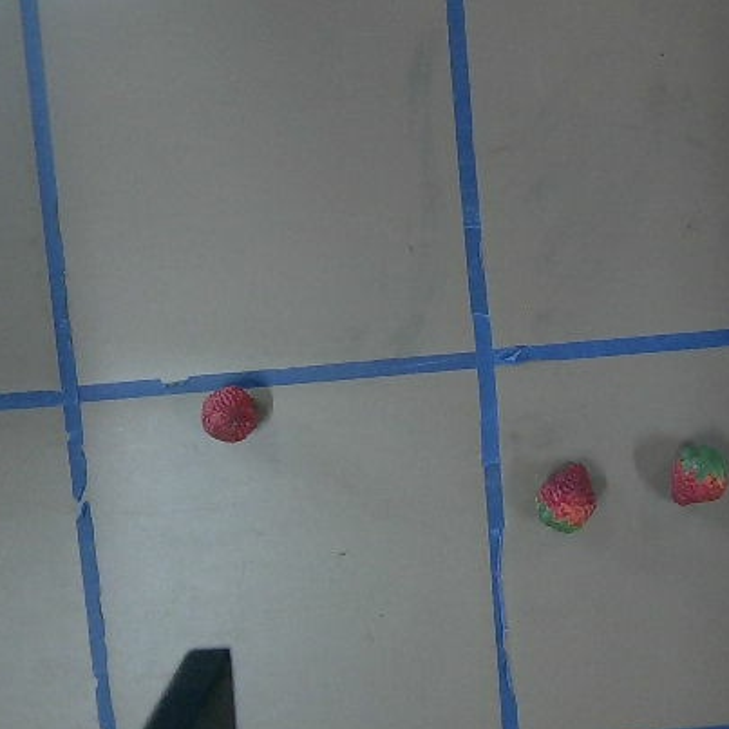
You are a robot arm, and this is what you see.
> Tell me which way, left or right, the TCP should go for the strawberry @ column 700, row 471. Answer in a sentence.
With the gripper as reference, the strawberry @ column 700, row 471 sits to the right.
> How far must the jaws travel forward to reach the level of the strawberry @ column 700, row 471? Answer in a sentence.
Measured along the approach axis, the fingertips are short of the strawberry @ column 700, row 471 by 0.307 m.
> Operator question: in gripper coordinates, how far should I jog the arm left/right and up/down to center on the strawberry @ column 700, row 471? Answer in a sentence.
To center the strawberry @ column 700, row 471 on the tool axis, the gripper moves 0.141 m to the right and 0.035 m down.
